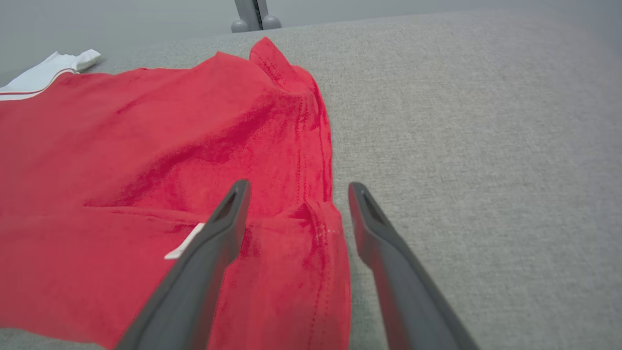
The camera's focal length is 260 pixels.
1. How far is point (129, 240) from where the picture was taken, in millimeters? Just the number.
146
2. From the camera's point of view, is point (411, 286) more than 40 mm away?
Yes.
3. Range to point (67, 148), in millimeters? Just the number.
199
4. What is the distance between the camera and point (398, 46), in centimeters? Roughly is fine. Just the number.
24
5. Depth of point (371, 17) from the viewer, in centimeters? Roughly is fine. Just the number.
53
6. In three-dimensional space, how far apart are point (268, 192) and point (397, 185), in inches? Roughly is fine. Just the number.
3
